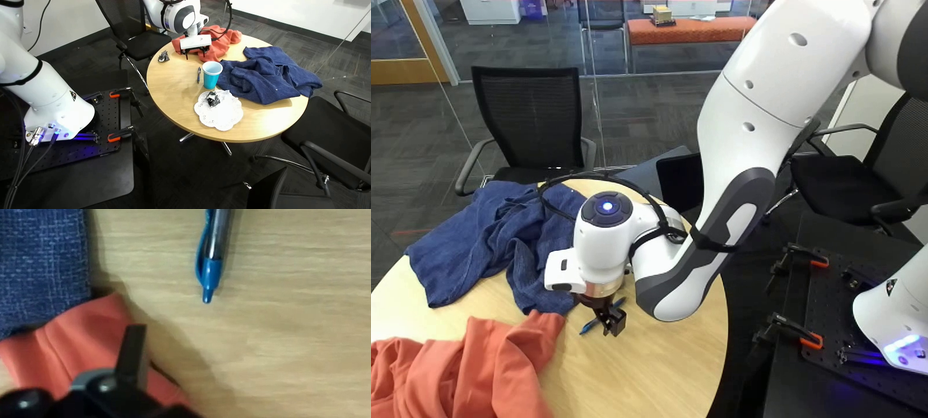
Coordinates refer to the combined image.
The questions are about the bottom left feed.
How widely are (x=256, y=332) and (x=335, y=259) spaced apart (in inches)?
2.45

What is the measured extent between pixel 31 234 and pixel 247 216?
0.389 ft

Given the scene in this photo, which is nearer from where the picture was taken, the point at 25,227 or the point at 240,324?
the point at 25,227

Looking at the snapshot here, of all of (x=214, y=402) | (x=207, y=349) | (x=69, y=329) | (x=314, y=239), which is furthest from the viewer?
(x=214, y=402)

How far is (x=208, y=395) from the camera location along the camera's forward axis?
11.52 inches

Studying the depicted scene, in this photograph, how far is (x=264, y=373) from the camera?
27.8 cm

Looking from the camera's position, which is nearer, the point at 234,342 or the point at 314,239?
the point at 314,239

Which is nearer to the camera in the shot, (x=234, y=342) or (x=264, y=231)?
(x=264, y=231)

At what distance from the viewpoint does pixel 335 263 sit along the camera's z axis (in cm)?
23.6

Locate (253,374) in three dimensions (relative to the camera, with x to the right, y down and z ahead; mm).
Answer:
(42, 38, 279)

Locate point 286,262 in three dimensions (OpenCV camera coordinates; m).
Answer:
(0.055, -0.028, 0.239)

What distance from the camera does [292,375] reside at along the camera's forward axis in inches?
10.85

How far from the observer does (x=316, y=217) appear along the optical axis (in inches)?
8.85

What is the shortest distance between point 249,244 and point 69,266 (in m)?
0.100

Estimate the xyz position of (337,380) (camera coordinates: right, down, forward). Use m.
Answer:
(0.093, 0.041, 0.273)

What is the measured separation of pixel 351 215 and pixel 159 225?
0.325 ft

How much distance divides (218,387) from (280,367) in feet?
0.139

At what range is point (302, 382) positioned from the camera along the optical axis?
278mm

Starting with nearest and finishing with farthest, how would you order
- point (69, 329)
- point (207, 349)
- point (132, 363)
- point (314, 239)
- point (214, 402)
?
point (132, 363) < point (314, 239) < point (69, 329) < point (207, 349) < point (214, 402)

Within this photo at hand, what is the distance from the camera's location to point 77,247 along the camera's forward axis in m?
0.240

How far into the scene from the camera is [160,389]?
0.269 meters

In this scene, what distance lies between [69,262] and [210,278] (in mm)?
78

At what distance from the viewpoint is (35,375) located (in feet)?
0.870
